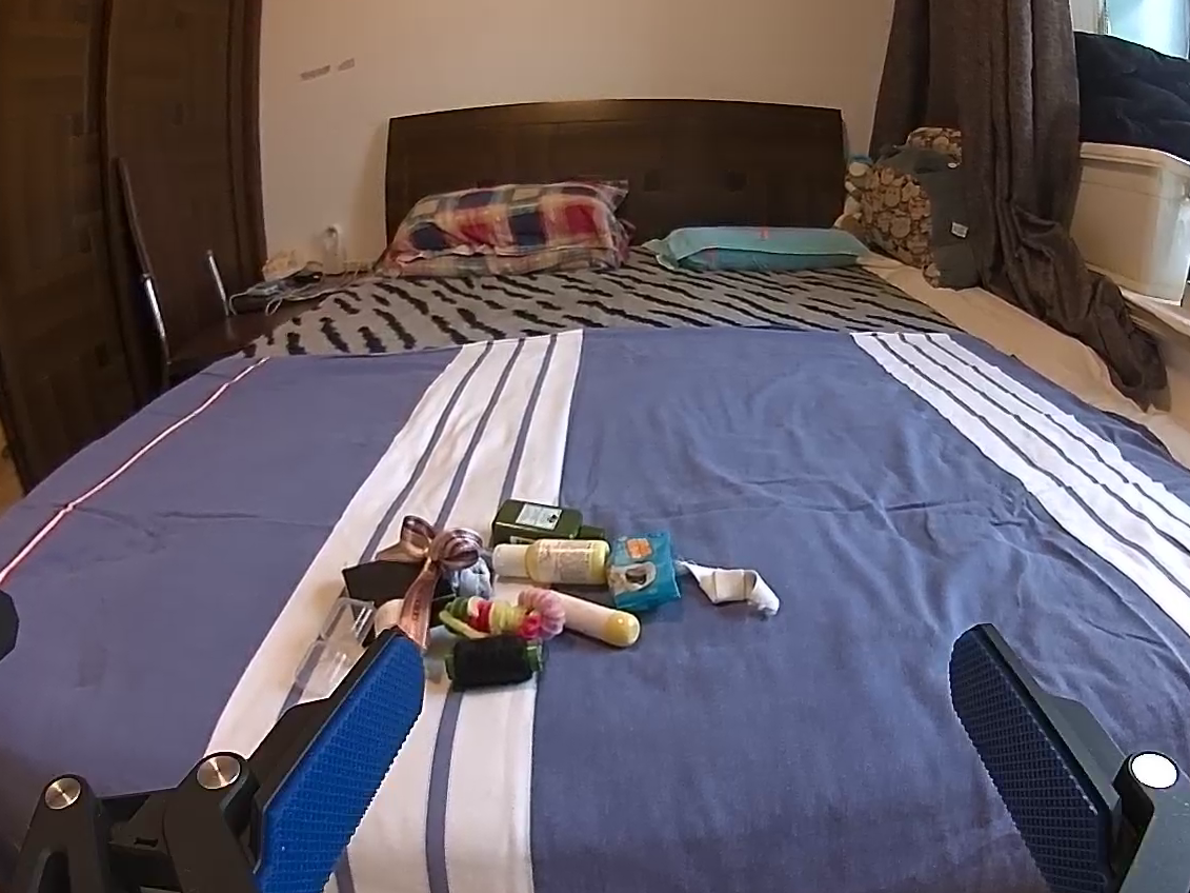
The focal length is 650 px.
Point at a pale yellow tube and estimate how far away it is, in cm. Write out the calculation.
Position in the image: (617, 627)
Edges: (562, 611), (639, 635)
Apparent size = √((639 − 562)² + (635 − 611)²) = 81 px
True size ≈ 5.0 cm
Depth = focal length × true size ÷ apparent size = 650 × 5.0 ÷ 81 = 40.1 cm
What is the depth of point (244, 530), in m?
0.494
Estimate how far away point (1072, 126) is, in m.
1.162
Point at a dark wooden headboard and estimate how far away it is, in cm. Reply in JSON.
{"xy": [692, 160], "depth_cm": 190.3}
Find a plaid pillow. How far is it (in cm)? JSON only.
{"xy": [535, 227], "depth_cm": 160.7}
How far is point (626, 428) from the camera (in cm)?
69.4
